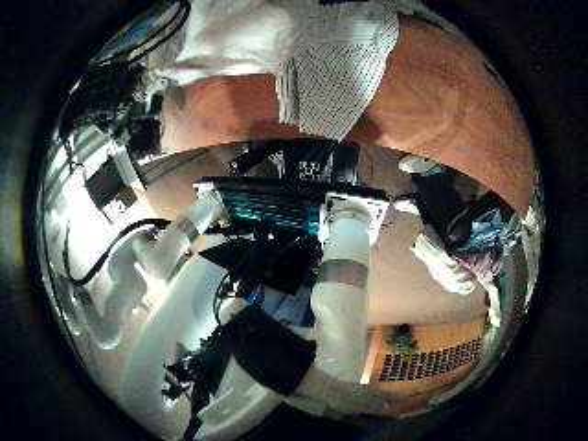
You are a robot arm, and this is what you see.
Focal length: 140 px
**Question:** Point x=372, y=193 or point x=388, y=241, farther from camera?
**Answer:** Point x=388, y=241

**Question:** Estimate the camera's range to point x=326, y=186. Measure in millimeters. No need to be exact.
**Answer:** About 293mm

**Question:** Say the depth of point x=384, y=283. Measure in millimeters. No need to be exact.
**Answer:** About 1550mm

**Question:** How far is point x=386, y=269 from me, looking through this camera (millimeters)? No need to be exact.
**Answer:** About 1364mm

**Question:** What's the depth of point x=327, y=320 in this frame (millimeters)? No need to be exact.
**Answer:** About 153mm

